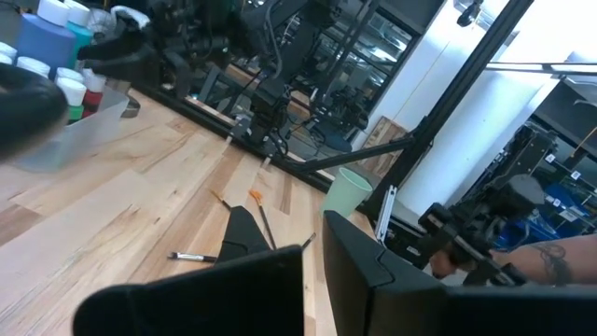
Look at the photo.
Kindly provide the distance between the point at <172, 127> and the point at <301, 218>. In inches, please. 13.2
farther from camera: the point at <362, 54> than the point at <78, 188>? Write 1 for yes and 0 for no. 1
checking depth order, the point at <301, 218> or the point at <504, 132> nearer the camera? point at <301, 218>
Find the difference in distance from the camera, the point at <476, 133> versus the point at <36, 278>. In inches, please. 132.1
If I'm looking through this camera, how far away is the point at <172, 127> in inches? 25.1
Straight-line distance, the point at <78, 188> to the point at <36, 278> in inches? 5.3
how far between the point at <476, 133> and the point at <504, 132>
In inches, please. 11.7
